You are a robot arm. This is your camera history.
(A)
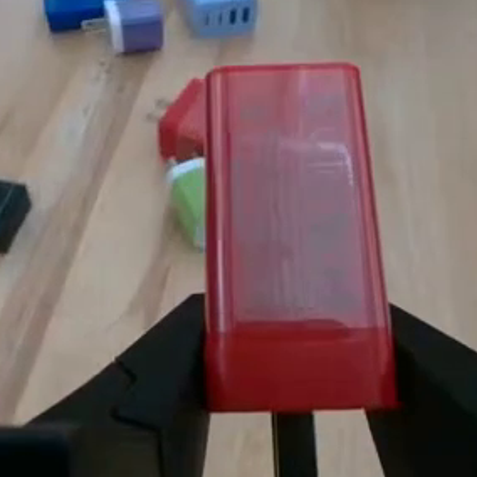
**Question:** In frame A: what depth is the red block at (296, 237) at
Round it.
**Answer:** The camera sees the red block at (296, 237) at a depth of 8 cm.

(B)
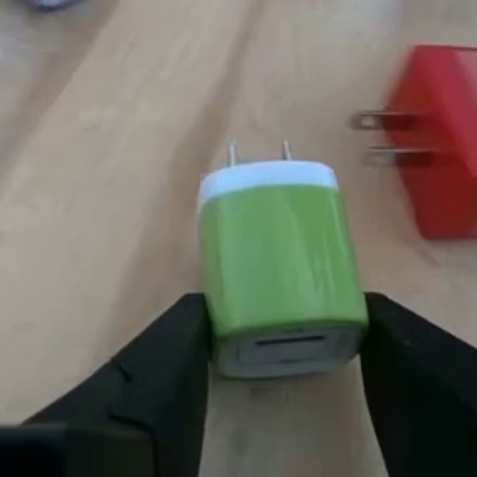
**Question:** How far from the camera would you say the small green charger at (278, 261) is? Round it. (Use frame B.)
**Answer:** The distance from the camera to the small green charger at (278, 261) is 9 cm.

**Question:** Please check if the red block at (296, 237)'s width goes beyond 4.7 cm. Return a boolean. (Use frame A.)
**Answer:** false

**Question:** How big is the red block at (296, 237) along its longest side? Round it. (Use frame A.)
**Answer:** At its longest, the red block at (296, 237) measures roughly 5 cm.

